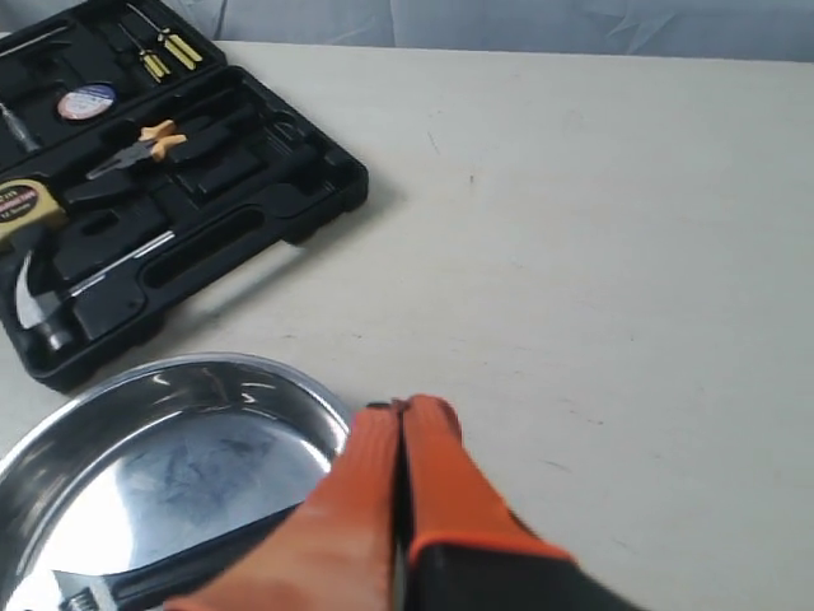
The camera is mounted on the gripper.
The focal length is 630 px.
- Distance, please: fingertips to the black tool case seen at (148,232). Measure in metres. Leave out the unit.
= 0.398
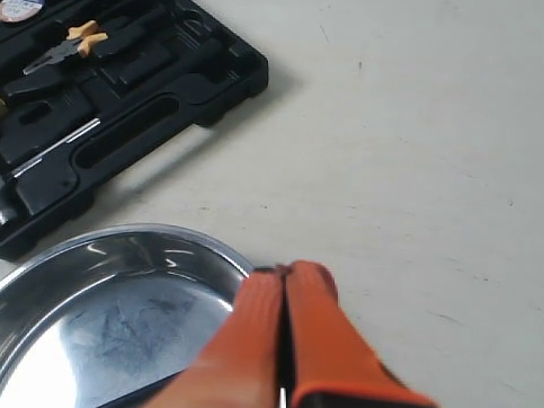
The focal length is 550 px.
- Distance, please: fingertips to the black tool case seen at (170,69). Measure in metres. Leave out the unit.
= 0.403
